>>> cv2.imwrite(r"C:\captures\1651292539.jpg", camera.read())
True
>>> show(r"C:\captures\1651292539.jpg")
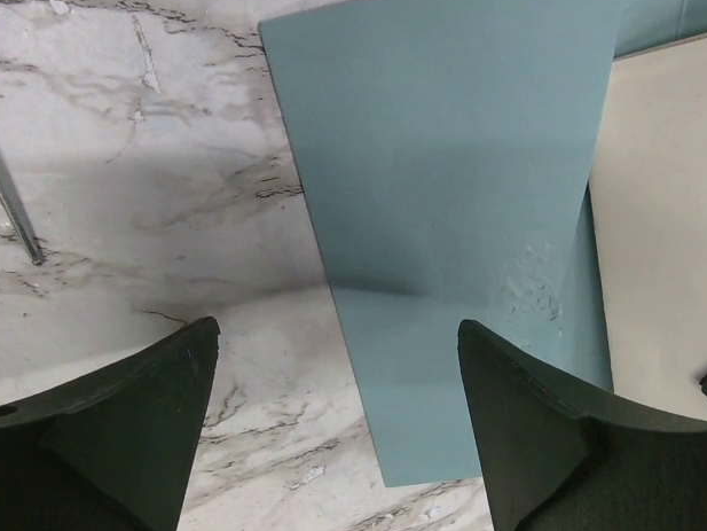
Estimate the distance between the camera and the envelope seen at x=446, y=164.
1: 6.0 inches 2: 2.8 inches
1
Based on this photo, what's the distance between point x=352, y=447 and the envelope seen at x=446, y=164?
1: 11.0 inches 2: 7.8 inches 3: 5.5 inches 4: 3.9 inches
3
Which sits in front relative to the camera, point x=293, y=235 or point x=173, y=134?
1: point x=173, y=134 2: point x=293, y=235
1
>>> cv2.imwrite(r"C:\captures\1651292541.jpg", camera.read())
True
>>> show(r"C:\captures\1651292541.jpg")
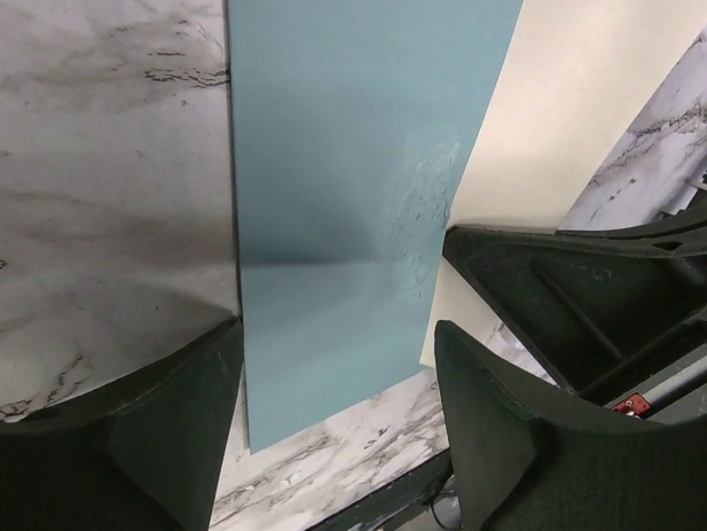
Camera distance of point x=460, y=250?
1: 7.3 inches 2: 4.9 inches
1
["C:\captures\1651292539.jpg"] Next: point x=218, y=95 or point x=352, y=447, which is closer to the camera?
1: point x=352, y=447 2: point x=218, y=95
2
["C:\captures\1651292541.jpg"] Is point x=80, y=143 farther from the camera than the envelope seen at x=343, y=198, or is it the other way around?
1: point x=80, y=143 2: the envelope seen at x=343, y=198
2
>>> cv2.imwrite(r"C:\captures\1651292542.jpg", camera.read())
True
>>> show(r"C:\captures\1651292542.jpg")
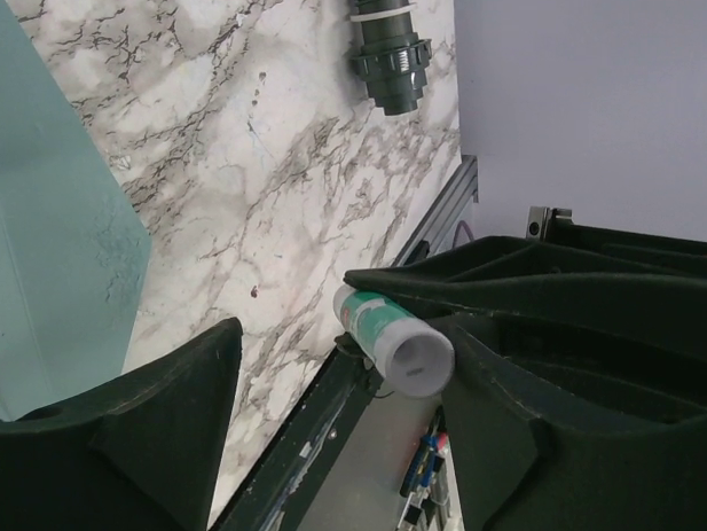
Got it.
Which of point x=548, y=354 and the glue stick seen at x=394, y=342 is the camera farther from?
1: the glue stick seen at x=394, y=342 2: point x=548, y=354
2
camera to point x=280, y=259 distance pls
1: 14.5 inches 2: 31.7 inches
1
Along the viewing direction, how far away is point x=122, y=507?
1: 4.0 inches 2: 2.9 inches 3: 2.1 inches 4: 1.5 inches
2
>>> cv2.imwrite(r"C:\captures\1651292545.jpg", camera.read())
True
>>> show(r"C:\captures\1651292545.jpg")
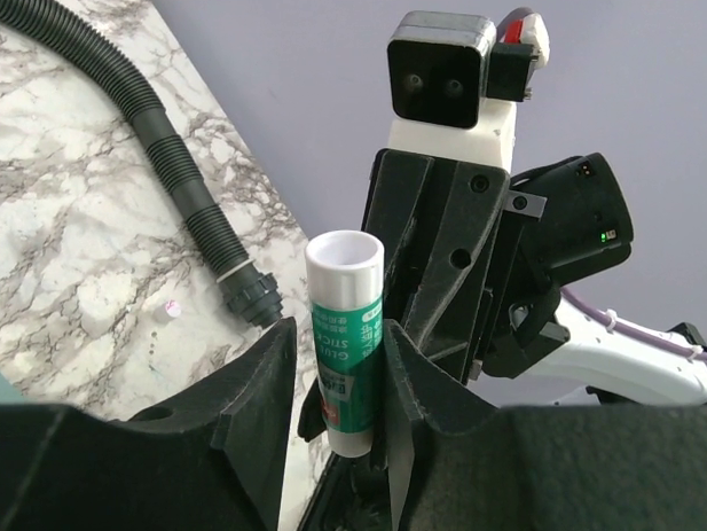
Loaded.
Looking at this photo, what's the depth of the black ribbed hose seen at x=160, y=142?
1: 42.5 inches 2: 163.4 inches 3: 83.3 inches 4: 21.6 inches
4
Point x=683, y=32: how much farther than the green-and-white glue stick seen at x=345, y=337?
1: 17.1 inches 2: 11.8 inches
1
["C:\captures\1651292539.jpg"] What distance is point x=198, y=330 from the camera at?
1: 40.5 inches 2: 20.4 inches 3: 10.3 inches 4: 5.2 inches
4
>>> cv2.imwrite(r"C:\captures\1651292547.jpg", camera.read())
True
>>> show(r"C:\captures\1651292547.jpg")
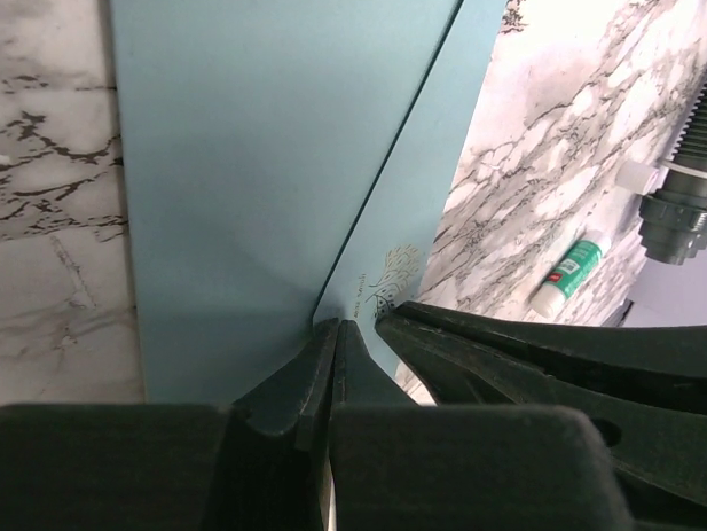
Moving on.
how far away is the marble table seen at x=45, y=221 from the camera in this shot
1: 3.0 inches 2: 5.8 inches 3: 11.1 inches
1
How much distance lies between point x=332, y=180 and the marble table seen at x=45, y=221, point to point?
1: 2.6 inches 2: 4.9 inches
1
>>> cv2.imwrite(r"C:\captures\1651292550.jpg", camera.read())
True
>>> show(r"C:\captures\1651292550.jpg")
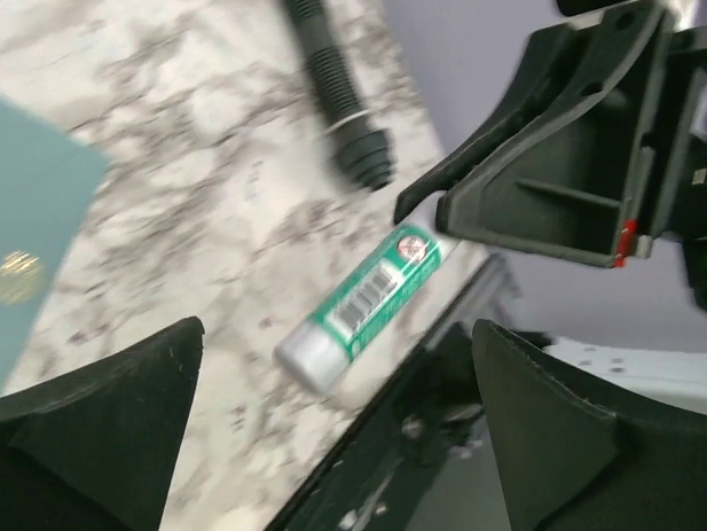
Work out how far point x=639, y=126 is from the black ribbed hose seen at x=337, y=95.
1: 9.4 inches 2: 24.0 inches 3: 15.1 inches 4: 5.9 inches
3
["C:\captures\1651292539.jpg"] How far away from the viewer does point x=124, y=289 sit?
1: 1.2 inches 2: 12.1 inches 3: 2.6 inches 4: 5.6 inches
4
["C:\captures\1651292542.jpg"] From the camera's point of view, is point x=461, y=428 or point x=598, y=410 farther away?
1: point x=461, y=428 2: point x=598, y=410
1
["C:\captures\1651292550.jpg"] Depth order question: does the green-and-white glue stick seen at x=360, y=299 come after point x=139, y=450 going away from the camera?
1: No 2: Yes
2
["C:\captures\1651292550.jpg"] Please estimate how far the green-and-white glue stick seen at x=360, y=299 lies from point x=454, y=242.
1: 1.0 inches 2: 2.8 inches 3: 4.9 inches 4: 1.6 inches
4
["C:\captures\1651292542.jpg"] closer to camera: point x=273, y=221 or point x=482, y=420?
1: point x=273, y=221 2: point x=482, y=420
2
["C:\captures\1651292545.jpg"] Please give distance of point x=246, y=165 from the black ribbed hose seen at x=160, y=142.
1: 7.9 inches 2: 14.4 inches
1
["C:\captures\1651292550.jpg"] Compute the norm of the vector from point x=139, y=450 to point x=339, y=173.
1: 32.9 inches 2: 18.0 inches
2
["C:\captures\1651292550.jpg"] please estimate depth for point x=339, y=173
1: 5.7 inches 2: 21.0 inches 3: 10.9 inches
2
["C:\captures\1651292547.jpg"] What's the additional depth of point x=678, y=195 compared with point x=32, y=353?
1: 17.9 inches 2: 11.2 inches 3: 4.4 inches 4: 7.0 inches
2
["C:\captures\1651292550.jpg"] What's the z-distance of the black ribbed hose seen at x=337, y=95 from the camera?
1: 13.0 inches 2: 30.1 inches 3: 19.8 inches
3
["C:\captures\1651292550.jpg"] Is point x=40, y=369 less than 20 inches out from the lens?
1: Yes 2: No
1
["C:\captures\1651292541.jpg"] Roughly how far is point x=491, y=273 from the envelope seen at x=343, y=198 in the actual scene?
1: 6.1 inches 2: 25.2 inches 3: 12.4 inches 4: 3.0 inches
4
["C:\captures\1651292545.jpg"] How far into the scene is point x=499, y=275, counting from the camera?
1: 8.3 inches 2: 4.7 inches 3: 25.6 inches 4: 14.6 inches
1
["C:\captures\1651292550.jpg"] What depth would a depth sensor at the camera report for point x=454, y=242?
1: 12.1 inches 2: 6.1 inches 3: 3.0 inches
2
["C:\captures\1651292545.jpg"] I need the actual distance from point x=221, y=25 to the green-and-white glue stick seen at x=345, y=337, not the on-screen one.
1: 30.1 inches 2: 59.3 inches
1
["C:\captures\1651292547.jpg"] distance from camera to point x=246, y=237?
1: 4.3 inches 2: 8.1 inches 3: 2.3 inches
1
